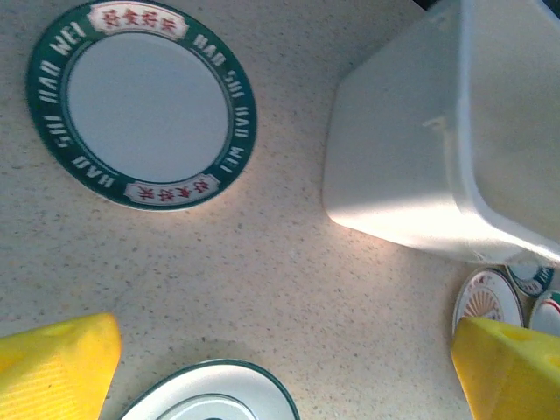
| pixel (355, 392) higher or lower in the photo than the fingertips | lower |
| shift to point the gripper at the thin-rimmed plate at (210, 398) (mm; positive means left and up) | (61, -196) |
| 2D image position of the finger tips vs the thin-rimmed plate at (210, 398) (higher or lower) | higher |
